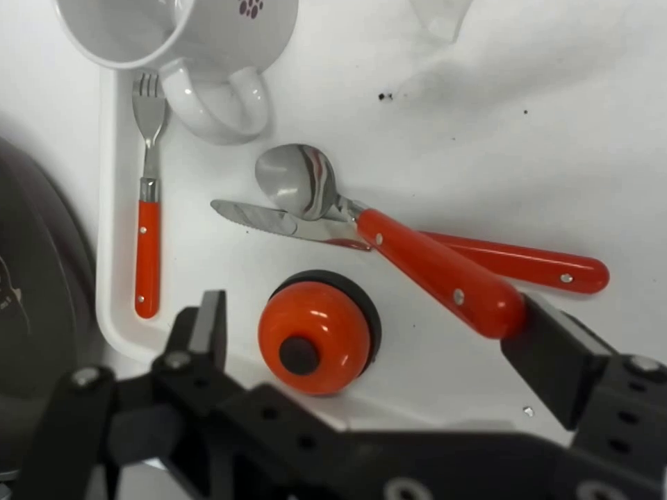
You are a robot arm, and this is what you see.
Q1. The shiny orange dome less wide than 3.8 cm?
A1. nope

Q2. Where along the depth axis is the smooth white tray, counting from the camera? Roughly is fine.
A2. approximately 35 cm

Q3. How distant is the smooth white tray at x=108, y=209 from the dark frying pan at x=10, y=382? Roughly is fine.
A3. approximately 23 cm

Q4. Looking at this photo, what's the depth of the shiny orange dome? Roughly is fine.
A4. approximately 27 cm

Q5. Given the fork and the knife, return the one farther from the camera.
A5. the fork

